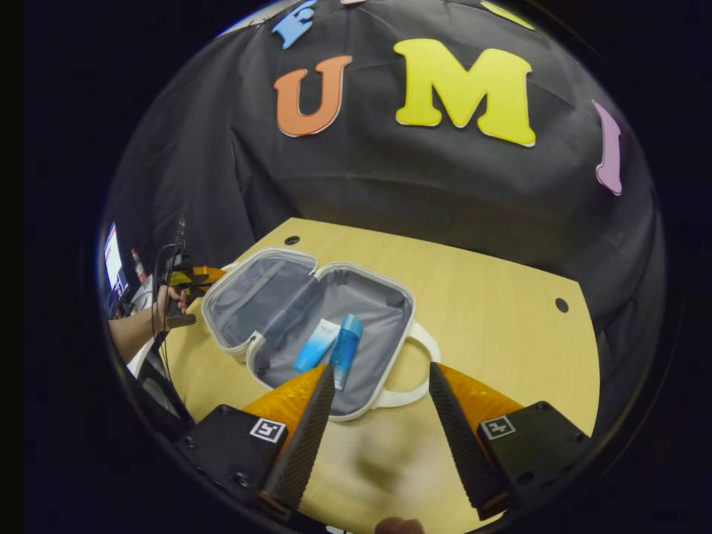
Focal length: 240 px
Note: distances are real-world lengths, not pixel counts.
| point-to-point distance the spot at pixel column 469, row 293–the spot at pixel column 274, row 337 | 43.1 cm |
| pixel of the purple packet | No purple packet in this image |
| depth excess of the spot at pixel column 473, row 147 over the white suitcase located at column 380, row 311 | 6.9 cm |
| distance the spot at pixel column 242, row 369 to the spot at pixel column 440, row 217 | 68.3 cm |
